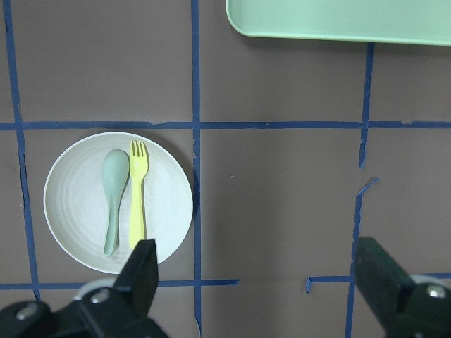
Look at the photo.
The plate seen at column 168, row 204 is how far from the camera? roughly 0.468m
With respect to the gripper, is the fork seen at column 137, row 201 located on the left or on the right? left
In this wrist-cam shot, is the plate seen at column 168, row 204 right of the fingers? no
